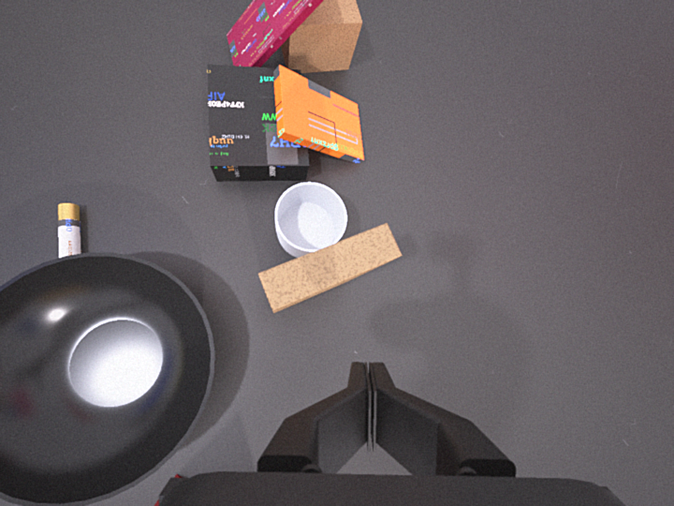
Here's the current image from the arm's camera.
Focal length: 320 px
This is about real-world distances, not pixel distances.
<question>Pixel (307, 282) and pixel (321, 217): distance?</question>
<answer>15.9 cm</answer>
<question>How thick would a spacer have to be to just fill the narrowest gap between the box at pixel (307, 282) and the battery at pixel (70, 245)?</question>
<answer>15.9 cm</answer>
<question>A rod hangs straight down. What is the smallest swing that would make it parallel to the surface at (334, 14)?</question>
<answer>90°</answer>
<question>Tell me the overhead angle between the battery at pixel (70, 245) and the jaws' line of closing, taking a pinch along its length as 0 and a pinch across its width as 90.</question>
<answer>80°</answer>
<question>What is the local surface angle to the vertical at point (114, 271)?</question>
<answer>34°</answer>
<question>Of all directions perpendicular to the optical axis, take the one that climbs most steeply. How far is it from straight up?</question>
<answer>74°</answer>
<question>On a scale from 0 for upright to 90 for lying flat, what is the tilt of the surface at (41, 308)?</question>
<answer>42°</answer>
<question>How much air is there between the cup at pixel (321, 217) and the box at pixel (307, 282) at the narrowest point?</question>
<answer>1.1 cm</answer>
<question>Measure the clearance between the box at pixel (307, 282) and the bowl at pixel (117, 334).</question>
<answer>4.8 cm</answer>
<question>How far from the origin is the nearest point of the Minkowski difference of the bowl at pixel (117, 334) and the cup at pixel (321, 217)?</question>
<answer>8.2 cm</answer>
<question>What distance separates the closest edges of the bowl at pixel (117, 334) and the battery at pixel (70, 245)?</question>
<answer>2.4 cm</answer>
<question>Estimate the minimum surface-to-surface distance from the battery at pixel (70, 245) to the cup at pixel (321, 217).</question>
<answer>16.8 cm</answer>
